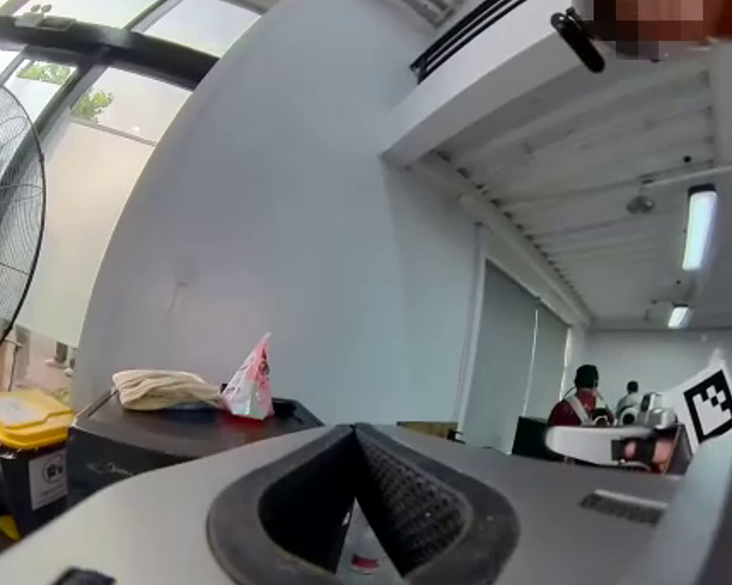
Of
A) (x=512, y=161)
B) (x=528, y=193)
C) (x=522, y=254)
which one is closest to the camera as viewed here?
(x=512, y=161)

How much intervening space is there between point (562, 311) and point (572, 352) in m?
1.030

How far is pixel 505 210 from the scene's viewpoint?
2227mm

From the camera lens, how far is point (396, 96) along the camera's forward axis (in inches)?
70.36

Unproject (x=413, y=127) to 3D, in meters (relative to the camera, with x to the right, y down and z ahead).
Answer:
(0.284, -0.972, 1.363)

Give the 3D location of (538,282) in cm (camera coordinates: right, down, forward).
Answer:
(219.5, -14.9, 295.2)

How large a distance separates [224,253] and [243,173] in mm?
422

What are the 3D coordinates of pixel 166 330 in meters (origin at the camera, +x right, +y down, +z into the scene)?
(-0.845, 0.152, 0.910)

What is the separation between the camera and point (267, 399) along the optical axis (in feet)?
2.153

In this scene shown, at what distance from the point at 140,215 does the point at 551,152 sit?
2436mm

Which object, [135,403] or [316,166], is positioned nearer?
[135,403]

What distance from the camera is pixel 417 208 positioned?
1780mm

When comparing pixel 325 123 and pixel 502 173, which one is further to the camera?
pixel 502 173

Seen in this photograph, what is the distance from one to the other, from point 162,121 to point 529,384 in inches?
177.55

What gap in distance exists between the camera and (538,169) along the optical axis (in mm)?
1658

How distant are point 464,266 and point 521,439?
72.41 inches

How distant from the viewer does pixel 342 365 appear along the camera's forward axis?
53.70 inches

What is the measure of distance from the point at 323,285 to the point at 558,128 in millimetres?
1783

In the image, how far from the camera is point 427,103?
129.7cm

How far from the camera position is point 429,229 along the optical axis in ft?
6.013

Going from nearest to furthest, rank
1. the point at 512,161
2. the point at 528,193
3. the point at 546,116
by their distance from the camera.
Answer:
1. the point at 546,116
2. the point at 512,161
3. the point at 528,193

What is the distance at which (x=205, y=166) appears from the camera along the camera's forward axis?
3.400ft

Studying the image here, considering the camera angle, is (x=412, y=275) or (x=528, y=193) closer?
(x=412, y=275)
